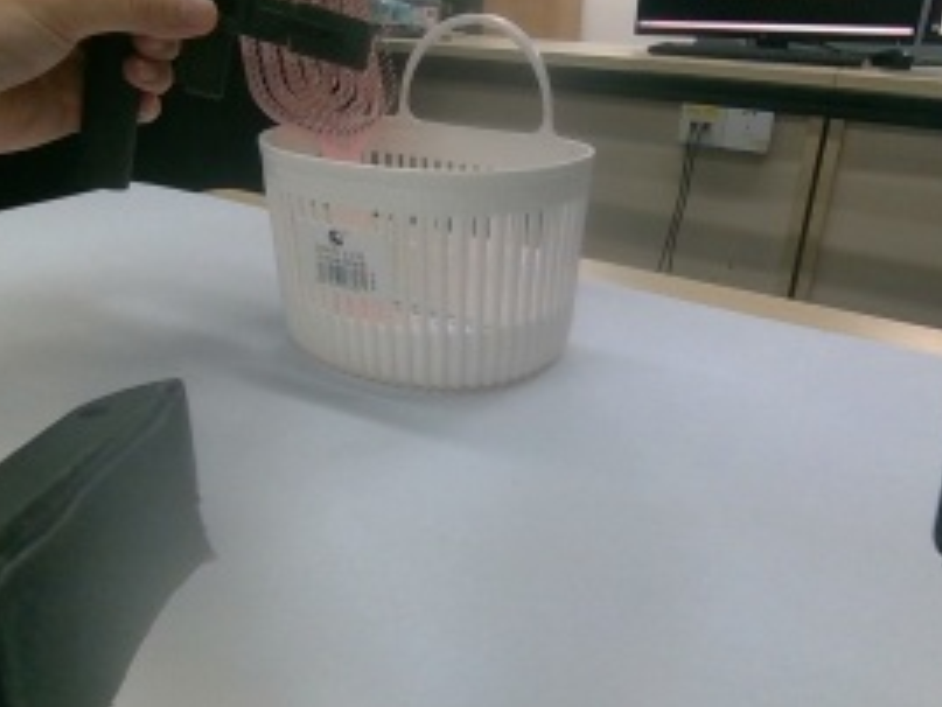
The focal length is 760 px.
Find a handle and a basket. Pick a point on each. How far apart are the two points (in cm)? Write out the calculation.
Handle: at (478, 19), depth ≈ 36.9 cm
Basket: at (428, 229), depth ≈ 30.8 cm
Offset across the image ≈ 11.4 cm
Depth offset = 36.9 - 30.8 = 6.1 cm
Distance = sqrt(offset across the image^2 + depth offset^2) = sqrt(11.4^2 + 6.1^2) = 12.9 cm
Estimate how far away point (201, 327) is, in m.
0.403
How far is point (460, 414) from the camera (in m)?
0.327
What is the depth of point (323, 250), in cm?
32.6
